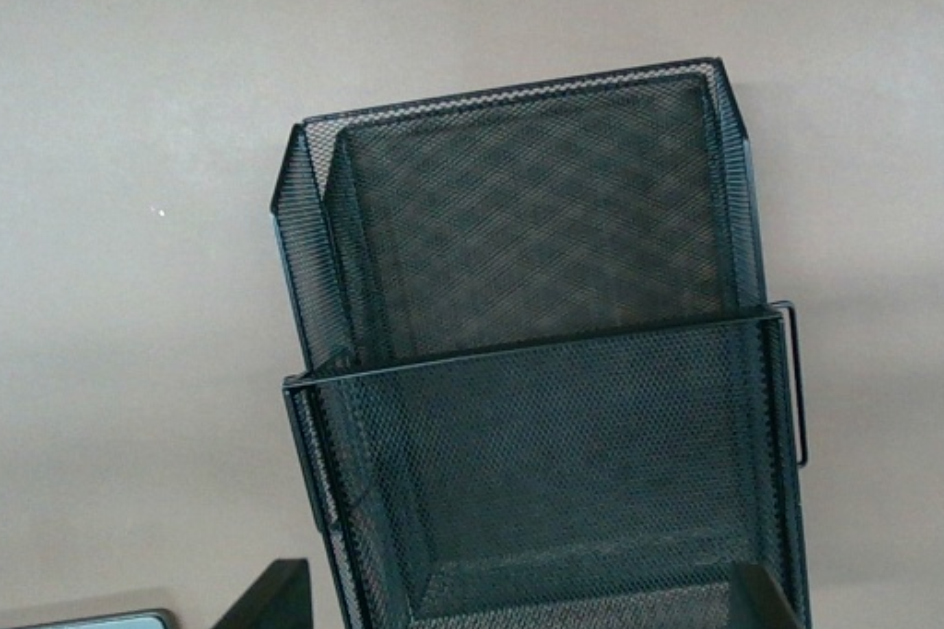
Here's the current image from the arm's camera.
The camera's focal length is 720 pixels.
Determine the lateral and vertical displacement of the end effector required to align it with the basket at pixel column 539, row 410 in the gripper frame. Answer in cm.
Move the gripper 1.1 centimeters left and 4.2 centimeters down.
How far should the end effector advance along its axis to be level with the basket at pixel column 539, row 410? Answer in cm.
33.8 centimeters from the fingertips.
